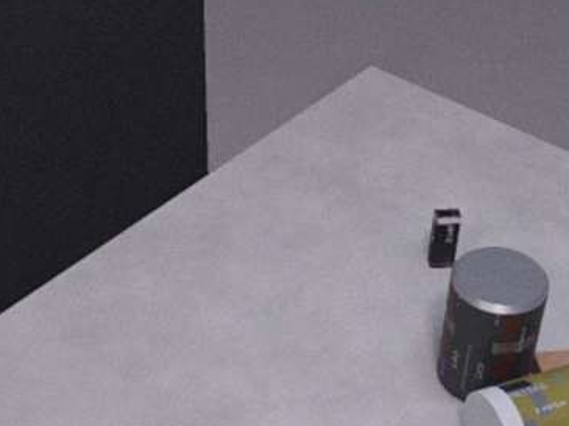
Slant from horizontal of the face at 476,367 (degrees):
90
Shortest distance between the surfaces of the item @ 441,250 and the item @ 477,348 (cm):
9.5
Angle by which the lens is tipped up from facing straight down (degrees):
51
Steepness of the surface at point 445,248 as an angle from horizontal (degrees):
90
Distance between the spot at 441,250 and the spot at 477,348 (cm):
17.0
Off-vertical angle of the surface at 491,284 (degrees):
90
